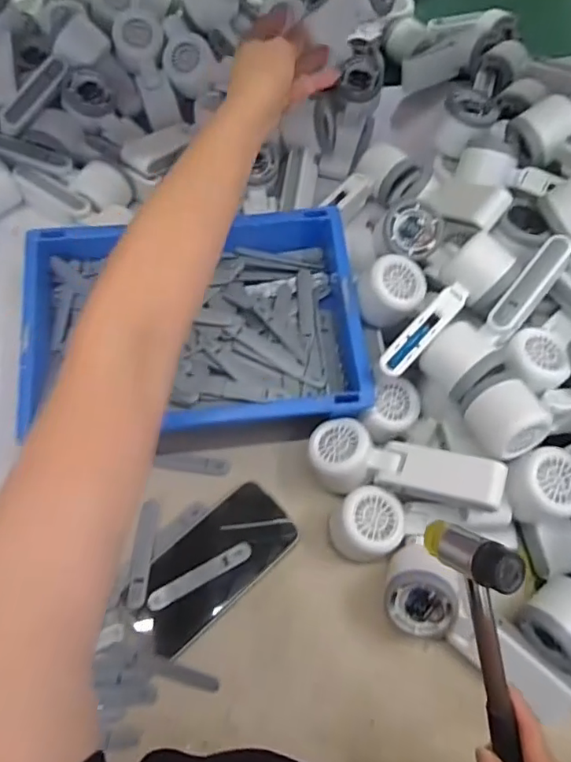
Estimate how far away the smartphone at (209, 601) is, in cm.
48.8
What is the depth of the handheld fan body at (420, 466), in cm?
47.9
